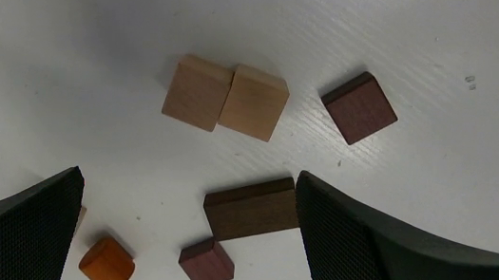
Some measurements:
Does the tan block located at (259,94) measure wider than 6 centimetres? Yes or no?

no

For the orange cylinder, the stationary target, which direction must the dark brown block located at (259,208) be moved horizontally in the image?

left

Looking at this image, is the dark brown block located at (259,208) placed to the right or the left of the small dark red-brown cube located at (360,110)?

left

